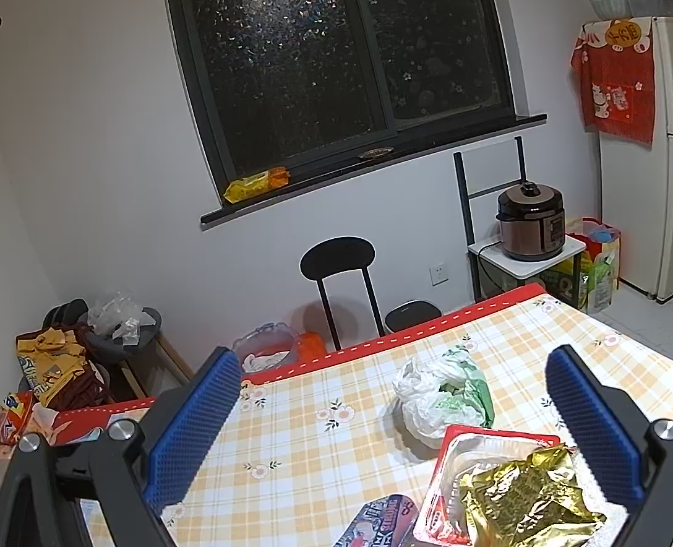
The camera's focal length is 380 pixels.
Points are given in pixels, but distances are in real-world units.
The estimated distance from pixel (642, 87) to pixel (519, 146) is 0.66m.
From the viewpoint, pixel (511, 20) is farther than pixel (258, 428) by approximately 0.66m.
The distance from the camera to pixel (440, 93) is 1.52m.
Pixel (642, 87) is at a depth of 1.06m.
Looking through the camera, pixel (519, 146) is about 1.53m away.
The distance from the camera to pixel (498, 244) is 1.58m.
In camera coordinates, pixel (357, 91) has a depth of 1.42m.
